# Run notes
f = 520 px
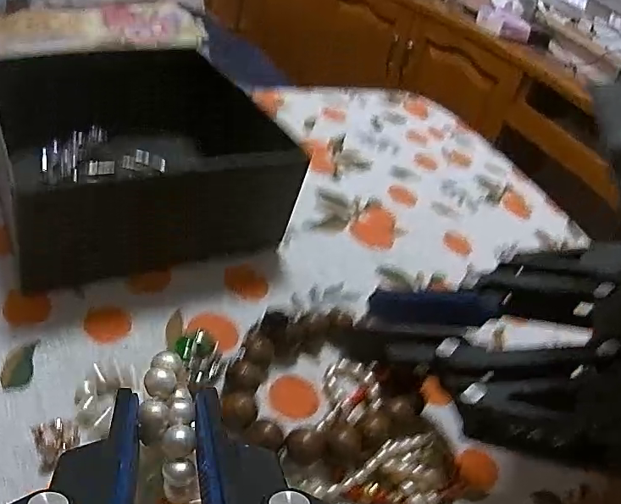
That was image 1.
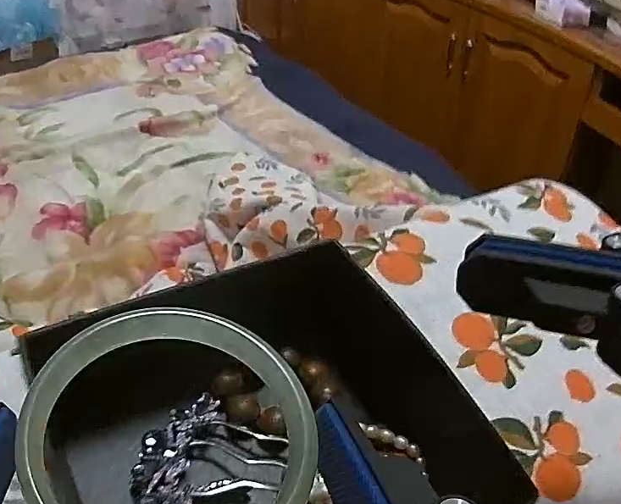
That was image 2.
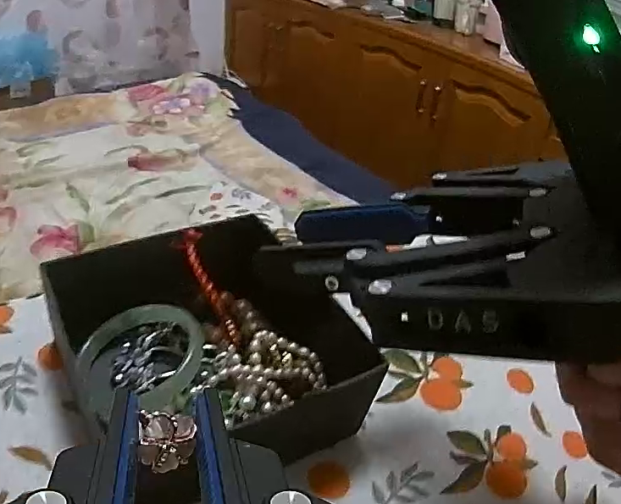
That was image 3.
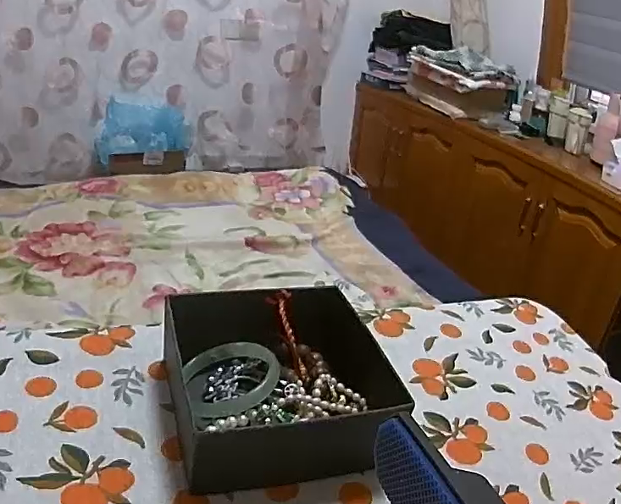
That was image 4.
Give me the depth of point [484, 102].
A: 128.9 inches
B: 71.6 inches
B
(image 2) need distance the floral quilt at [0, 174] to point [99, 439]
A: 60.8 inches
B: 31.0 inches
B
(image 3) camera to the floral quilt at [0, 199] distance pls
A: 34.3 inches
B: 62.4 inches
A
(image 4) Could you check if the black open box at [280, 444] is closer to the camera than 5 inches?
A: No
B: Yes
A
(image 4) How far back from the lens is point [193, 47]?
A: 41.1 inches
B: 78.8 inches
B
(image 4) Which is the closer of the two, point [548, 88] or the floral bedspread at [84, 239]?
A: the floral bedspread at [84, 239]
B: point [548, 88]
A
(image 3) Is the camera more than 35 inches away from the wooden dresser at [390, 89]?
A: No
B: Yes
B
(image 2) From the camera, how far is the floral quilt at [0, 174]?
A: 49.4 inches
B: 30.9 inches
B
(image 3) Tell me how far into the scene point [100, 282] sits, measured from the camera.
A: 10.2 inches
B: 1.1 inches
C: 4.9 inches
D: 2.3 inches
A
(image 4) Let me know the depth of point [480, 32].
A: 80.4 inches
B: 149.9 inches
A
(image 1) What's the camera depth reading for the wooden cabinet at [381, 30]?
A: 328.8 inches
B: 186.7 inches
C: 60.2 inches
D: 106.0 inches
C
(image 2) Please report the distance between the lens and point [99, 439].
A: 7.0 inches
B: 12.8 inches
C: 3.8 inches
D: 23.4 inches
A
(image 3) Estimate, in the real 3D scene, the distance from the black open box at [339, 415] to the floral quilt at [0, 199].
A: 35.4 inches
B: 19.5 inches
A
